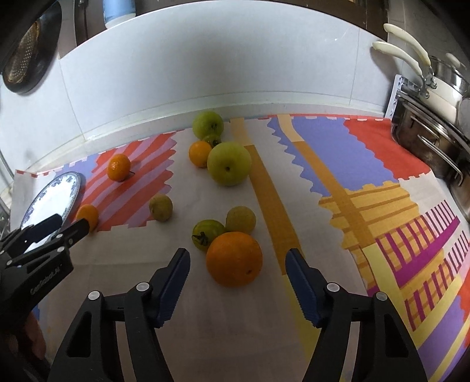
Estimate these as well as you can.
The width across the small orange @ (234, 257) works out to 3.9 cm.
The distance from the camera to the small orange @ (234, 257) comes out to 11.5 cm.
